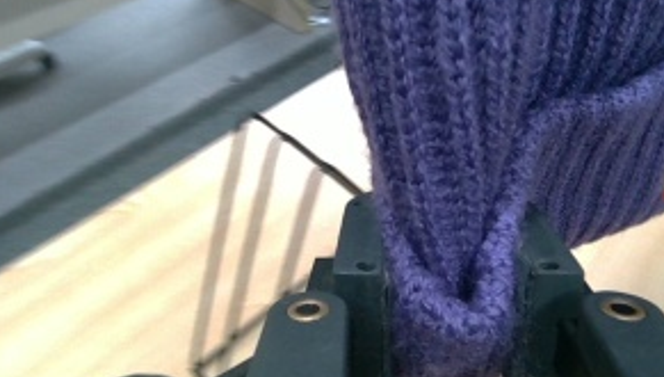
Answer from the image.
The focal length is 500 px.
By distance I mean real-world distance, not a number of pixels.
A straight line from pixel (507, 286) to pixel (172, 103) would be 1552 mm long.
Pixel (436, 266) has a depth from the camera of 80 mm.
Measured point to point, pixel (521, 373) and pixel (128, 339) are 361 mm apart.
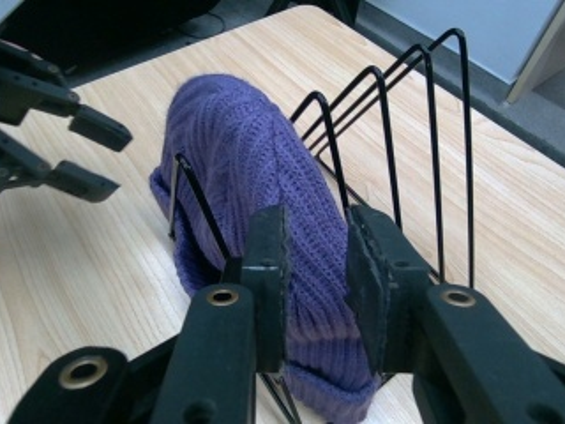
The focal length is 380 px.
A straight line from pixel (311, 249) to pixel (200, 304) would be 73 mm long.
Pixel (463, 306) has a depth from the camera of 67 mm.
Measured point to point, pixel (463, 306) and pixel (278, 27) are 522 mm apart.
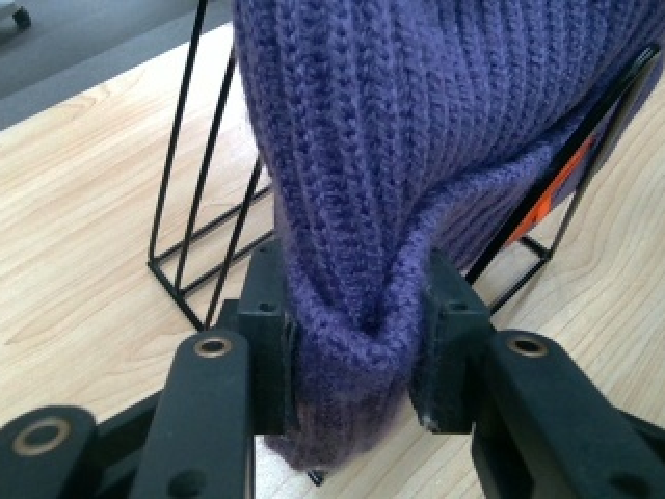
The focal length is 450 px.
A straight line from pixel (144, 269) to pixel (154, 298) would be 23 mm long.
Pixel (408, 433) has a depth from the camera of 224 mm.
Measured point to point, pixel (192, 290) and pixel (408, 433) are 142 mm apart.
